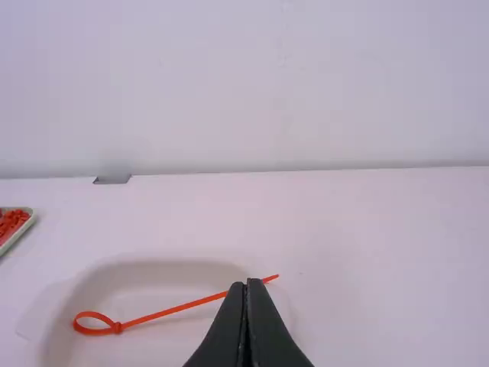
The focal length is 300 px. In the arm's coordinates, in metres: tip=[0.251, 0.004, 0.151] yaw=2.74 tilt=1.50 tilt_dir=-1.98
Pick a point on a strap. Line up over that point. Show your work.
Strap: pixel (116, 328)
Where the gripper would land: below the image
Offset right in the image ~ -0.130 m
Offset up in the image ~ 0.119 m
Image right, in the arm's axes = (cos(yaw), sin(yaw)) = (cos(2.74), sin(2.74)) = (-0.920, 0.391)
Image up, in the arm's axes = (-sin(yaw), cos(yaw)) = (-0.391, -0.920)
Move = offset right * image right + offset up * image up = -0.130 * (-0.920, 0.391) + 0.119 * (-0.391, -0.920) = (0.073, -0.160) m
New position = tip + move = (0.251, 0.004) + (0.073, -0.160) = (0.324, -0.156) m
Distance to move = sqrt(0.073**2 + (-0.160)**2) = 0.176 m
Already lined up (within 0.02 m)? 0.176 >= 0.02, so no
